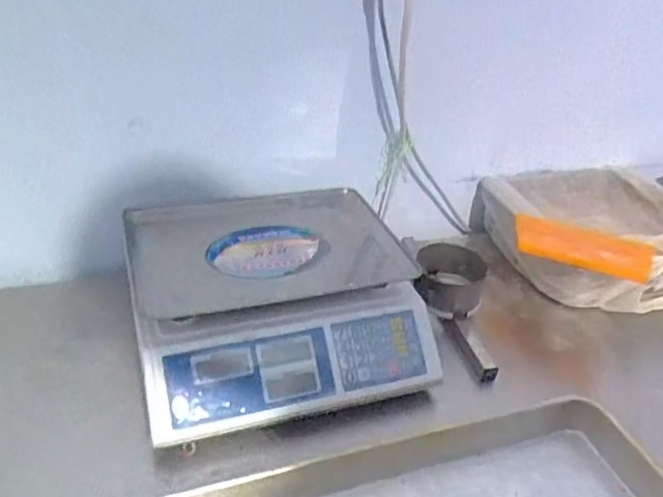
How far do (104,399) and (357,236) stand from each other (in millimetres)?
366

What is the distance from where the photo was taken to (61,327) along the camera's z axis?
0.752 meters

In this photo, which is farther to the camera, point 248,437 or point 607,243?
point 607,243

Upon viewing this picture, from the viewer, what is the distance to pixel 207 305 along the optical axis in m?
0.638

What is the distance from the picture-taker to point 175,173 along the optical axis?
80.7 cm

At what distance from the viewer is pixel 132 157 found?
797 mm

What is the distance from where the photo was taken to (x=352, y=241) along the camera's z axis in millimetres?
758

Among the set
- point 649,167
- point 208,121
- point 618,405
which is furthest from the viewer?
point 649,167

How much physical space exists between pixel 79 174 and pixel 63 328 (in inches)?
8.42

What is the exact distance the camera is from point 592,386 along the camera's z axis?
2.450 ft

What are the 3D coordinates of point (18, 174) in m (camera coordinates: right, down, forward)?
(-0.434, -0.103, 0.806)

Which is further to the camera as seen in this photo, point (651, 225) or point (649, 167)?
point (649, 167)

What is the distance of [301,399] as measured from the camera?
2.104ft

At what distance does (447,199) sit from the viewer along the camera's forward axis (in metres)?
1.009

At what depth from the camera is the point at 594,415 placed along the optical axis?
0.664 meters

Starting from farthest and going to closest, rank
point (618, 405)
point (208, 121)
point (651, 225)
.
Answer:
point (651, 225), point (208, 121), point (618, 405)

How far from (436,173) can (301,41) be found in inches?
11.70

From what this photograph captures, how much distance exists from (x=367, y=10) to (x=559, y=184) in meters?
0.462

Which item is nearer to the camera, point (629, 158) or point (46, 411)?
point (46, 411)

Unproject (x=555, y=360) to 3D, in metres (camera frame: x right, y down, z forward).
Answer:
(0.303, 0.152, 0.786)

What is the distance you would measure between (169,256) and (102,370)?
15.8cm

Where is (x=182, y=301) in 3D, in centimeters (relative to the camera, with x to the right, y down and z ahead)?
(-16.6, 6.0, 65.1)

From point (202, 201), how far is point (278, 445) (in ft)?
1.172
